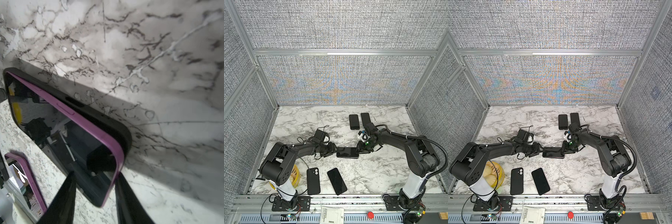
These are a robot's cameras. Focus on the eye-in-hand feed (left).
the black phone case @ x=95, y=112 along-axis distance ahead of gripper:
2.5 cm
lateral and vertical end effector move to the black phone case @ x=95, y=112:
right: 0.1 cm, then up: 4.0 cm
